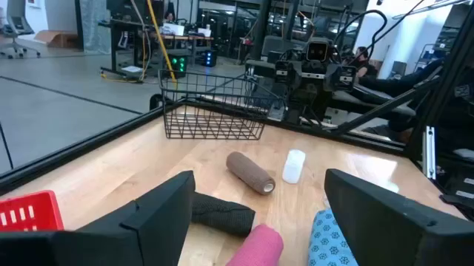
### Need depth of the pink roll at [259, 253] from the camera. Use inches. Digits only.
10.0

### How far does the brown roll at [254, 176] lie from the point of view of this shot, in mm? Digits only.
410

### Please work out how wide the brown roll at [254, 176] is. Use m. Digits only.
0.038

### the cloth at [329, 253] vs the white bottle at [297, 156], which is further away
white bottle

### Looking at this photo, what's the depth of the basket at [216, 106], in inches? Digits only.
31.6

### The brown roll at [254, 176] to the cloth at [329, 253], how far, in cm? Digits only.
17.0

